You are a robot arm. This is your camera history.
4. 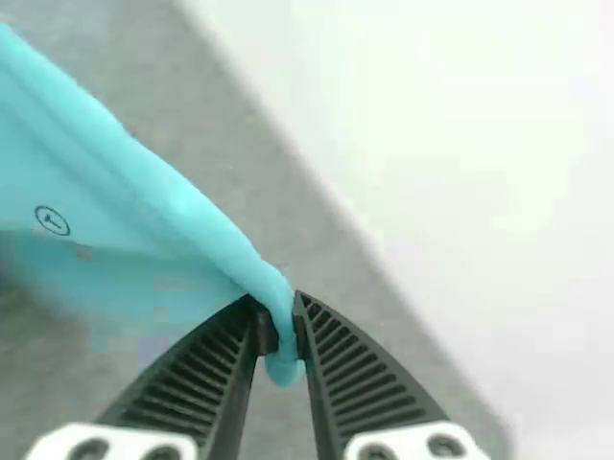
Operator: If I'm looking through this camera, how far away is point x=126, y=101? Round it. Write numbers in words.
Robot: forty-one centimetres
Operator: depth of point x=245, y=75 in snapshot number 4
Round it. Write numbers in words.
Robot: fifty-one centimetres
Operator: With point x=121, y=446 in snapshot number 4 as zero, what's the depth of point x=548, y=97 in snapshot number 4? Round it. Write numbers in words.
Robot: thirty-one centimetres
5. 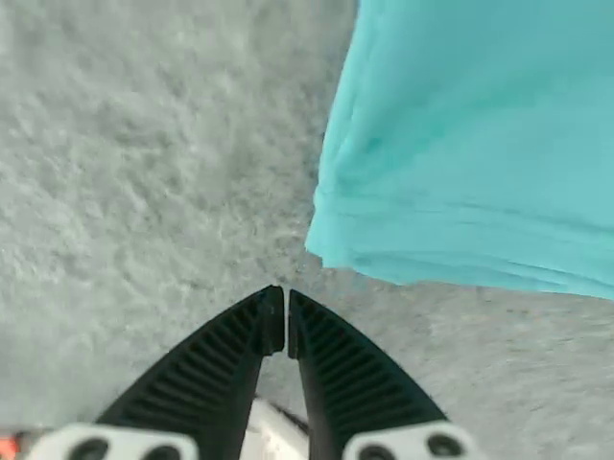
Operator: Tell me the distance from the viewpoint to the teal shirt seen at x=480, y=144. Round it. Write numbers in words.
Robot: fourteen centimetres
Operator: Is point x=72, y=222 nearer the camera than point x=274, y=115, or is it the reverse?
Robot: point x=274, y=115
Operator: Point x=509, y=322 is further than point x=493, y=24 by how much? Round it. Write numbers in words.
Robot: ten centimetres
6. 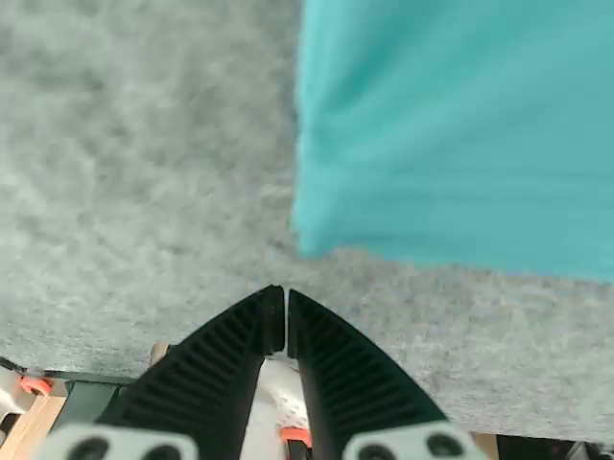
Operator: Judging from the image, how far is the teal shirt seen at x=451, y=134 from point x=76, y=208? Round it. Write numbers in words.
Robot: fifteen centimetres
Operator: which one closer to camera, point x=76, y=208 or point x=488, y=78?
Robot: point x=488, y=78
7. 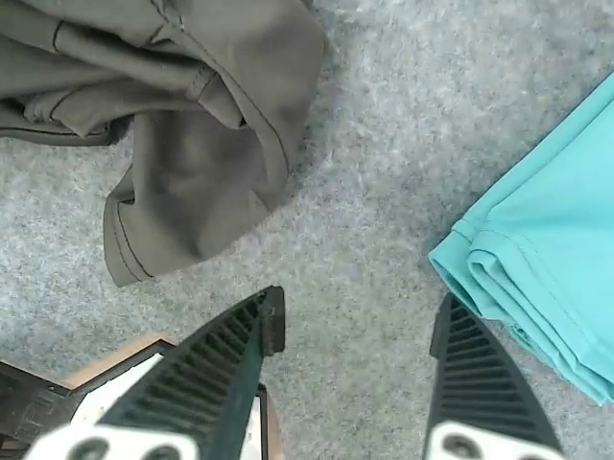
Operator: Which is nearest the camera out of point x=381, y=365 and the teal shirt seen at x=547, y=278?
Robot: the teal shirt seen at x=547, y=278
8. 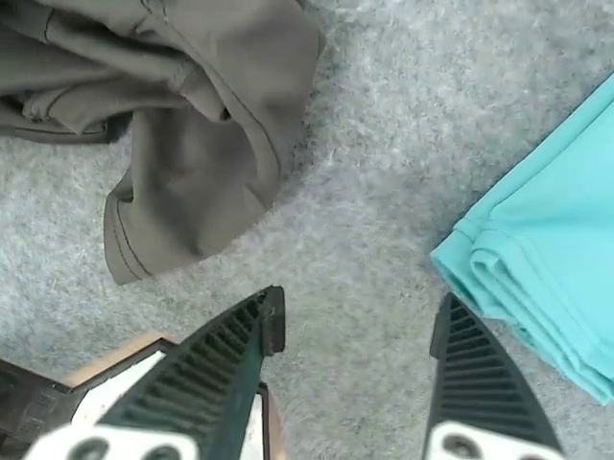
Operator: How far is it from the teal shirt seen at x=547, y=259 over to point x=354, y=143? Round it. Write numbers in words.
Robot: eleven centimetres
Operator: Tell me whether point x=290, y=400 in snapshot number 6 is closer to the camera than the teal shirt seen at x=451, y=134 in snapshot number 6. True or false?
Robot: false
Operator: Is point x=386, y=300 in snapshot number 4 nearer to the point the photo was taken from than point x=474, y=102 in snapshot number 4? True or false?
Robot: false
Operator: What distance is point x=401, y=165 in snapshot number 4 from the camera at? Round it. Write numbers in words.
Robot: forty-nine centimetres
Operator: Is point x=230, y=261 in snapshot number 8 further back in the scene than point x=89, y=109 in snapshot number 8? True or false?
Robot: true
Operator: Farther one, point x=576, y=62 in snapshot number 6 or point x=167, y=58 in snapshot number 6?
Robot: point x=167, y=58 in snapshot number 6
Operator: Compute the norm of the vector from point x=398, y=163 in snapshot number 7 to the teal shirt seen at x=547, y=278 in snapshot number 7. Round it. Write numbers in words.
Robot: ten centimetres
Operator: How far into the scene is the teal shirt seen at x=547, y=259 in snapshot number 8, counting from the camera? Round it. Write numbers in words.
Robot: twenty-two centimetres
